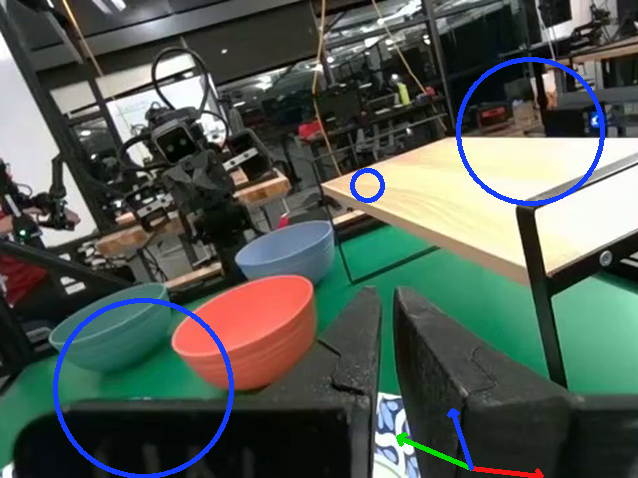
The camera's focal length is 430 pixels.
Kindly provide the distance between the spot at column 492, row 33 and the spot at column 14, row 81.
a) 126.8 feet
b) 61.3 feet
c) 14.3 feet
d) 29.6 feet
c
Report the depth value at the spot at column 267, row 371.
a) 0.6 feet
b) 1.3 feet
b
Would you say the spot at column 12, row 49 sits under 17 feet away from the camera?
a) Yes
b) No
a
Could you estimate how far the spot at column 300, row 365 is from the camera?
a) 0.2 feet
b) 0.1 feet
a
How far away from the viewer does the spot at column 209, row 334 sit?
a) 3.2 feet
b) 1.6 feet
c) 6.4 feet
b
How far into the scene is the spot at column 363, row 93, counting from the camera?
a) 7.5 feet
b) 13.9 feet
b
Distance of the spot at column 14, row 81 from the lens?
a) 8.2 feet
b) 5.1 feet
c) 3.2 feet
a
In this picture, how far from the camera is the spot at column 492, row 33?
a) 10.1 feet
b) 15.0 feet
b
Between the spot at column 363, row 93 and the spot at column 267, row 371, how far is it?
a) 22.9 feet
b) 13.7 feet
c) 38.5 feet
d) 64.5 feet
b
